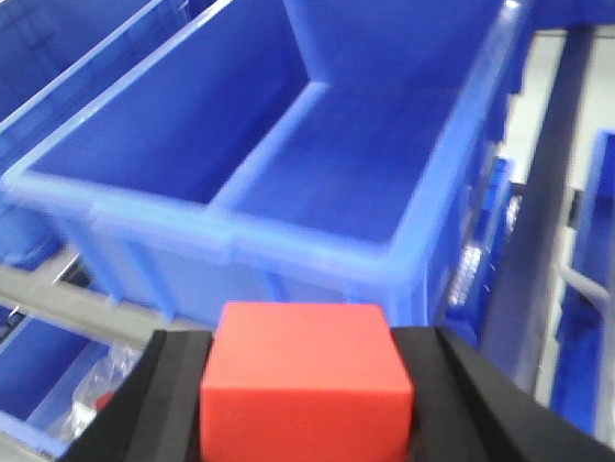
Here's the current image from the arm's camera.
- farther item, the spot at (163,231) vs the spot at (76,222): the spot at (76,222)
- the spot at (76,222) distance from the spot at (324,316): 14.8 in
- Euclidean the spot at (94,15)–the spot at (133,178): 14.5 in
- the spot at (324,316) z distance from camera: 4.3 in
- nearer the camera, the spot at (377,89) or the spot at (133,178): the spot at (133,178)
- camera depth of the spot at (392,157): 25.1 in
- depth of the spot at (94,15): 31.0 in
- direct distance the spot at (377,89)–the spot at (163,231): 18.7 in
